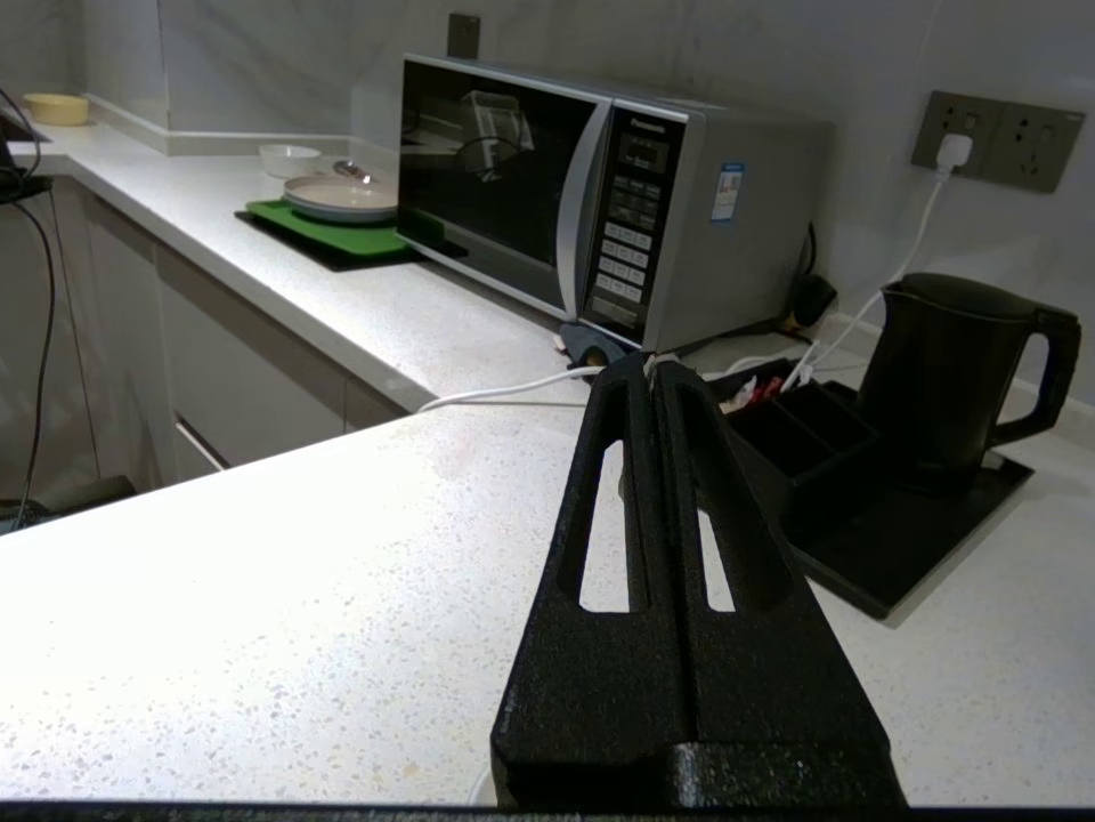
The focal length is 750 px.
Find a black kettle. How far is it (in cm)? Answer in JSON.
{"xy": [962, 323], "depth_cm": 66.0}
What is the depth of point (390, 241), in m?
1.118
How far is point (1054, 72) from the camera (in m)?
0.822
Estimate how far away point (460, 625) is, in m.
0.480
